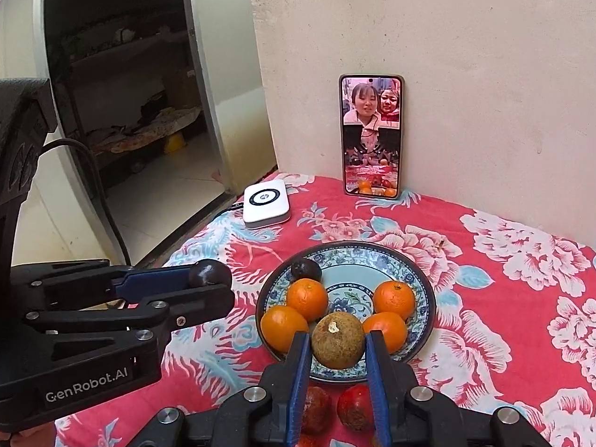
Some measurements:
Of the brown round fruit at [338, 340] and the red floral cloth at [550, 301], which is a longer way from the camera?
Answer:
The red floral cloth.
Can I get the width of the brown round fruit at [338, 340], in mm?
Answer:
Just about 22 mm.
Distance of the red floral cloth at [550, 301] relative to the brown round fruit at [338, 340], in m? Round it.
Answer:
About 0.24 m, straight-line.
